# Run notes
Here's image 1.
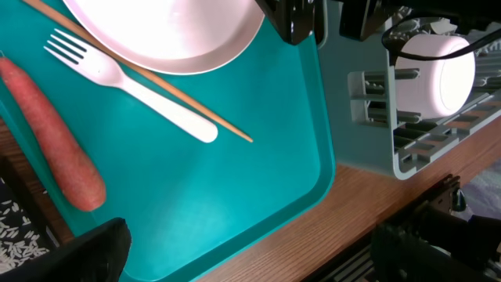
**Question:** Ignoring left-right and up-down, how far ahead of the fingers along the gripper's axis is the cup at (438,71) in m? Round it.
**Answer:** 0.23 m

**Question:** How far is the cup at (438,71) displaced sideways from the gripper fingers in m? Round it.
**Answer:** Right: 0.22 m

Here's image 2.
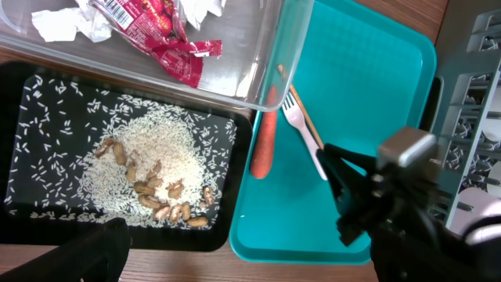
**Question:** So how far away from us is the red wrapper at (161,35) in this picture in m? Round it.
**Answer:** 0.28 m

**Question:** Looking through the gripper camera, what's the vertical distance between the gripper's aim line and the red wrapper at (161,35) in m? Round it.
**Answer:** Up: 0.05 m

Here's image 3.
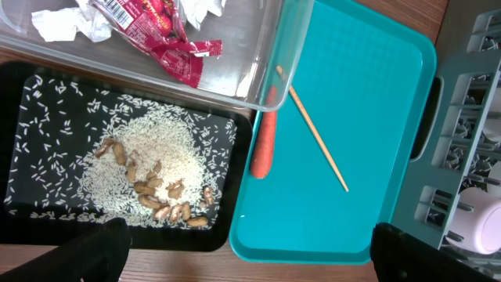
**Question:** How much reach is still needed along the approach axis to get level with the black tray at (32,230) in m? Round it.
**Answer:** 0.15 m

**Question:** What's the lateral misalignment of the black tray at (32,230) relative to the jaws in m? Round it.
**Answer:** Left: 0.26 m

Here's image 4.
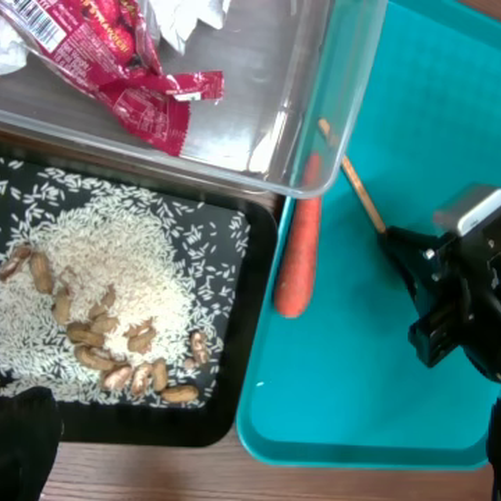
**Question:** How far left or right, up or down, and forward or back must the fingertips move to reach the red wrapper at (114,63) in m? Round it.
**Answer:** Left: 0.10 m / up: 0.05 m / forward: 0.23 m

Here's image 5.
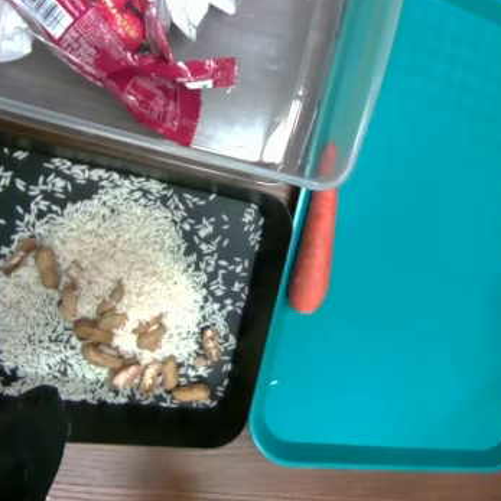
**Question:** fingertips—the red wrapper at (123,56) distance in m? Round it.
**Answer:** 0.25 m

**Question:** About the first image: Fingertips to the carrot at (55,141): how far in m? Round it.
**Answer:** 0.19 m

